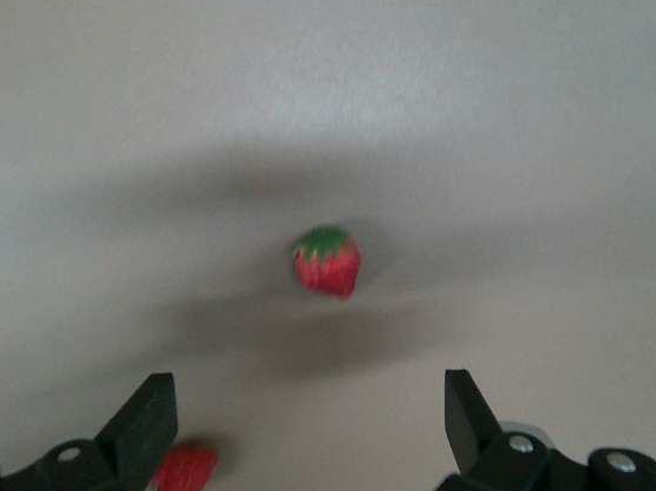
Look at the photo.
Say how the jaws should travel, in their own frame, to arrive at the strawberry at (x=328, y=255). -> 0.4 centimetres to the right, then 3.4 centimetres up, then 7.0 centimetres forward
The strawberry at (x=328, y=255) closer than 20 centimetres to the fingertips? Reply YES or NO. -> YES
